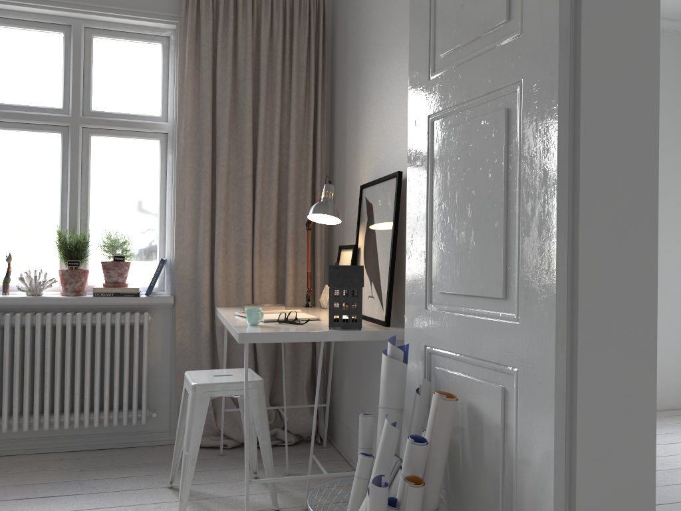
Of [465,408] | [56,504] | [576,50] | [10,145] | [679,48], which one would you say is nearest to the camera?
[576,50]

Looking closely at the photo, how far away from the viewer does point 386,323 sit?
2.30m

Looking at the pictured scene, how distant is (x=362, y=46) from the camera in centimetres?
298

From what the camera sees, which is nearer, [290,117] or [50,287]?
[50,287]

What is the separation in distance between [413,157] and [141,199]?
201cm

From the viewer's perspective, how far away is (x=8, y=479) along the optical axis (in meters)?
2.72

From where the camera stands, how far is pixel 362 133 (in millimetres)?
2957

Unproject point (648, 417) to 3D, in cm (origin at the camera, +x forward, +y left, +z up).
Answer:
(141, -74, -39)

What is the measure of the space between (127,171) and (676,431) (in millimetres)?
3691

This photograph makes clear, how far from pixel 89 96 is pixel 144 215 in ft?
2.36

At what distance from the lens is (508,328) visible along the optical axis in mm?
1495

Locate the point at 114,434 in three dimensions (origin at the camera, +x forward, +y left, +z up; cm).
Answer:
(322, 123, -99)

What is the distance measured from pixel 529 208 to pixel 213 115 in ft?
7.63

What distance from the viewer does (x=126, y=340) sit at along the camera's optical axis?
10.2 ft

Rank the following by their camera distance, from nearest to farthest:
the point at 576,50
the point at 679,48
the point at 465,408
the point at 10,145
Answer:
1. the point at 576,50
2. the point at 465,408
3. the point at 10,145
4. the point at 679,48

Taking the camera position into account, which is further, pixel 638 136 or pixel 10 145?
pixel 10 145

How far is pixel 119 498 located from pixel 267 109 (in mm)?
2123

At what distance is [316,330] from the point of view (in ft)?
7.07

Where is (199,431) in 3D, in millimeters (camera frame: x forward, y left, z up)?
(2346, 562, -708)

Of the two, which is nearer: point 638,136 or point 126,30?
point 638,136

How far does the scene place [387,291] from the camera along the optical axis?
2320 mm

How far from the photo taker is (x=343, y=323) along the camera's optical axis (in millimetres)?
2195

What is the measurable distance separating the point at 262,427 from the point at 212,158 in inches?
62.3
